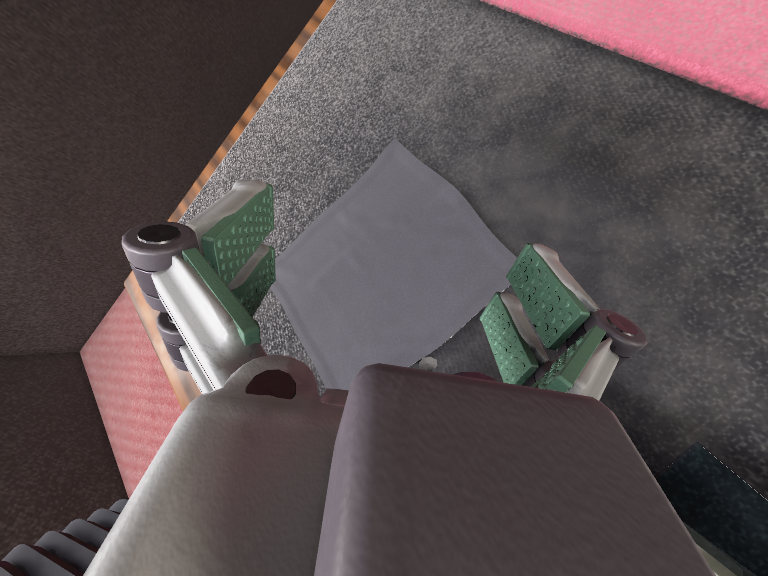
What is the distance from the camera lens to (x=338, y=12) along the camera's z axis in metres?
0.48

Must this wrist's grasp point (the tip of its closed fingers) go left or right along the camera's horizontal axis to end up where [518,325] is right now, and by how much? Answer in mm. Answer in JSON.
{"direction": "right", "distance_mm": 57}

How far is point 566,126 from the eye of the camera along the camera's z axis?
324 mm

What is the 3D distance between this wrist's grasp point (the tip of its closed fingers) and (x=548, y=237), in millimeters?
259

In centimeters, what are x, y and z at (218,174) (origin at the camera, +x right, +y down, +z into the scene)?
(-32.3, -22.2, 54.4)

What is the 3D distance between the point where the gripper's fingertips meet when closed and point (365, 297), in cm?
25.2

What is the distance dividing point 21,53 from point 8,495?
6.172 ft

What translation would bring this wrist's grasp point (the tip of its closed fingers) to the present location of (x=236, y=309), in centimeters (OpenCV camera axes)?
(-3.7, 1.7, -7.4)

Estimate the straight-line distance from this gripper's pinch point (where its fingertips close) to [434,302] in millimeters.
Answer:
223

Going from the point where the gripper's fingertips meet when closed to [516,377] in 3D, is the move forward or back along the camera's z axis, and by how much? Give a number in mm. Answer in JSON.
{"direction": "back", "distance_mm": 18}

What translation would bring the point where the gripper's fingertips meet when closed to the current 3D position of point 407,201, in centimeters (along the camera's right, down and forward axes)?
(2.8, -10.6, 24.6)

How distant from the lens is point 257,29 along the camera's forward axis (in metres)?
1.41

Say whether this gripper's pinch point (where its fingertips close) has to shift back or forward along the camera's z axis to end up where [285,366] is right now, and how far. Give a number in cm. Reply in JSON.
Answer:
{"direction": "back", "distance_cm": 8.3}

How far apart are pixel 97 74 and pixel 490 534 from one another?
6.222 ft

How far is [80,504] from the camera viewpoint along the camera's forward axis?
4.660 ft

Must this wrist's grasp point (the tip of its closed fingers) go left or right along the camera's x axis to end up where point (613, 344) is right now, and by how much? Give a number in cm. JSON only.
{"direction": "right", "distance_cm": 6.6}

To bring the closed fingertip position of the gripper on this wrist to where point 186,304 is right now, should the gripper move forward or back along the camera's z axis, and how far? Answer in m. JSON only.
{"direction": "back", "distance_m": 0.071}

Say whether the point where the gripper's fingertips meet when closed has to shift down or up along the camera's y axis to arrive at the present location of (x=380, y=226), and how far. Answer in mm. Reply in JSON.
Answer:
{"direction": "up", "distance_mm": 74}

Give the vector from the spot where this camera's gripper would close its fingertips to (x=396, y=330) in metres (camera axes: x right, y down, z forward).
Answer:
(0.012, 0.068, 0.226)

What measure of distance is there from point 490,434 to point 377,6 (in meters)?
0.64
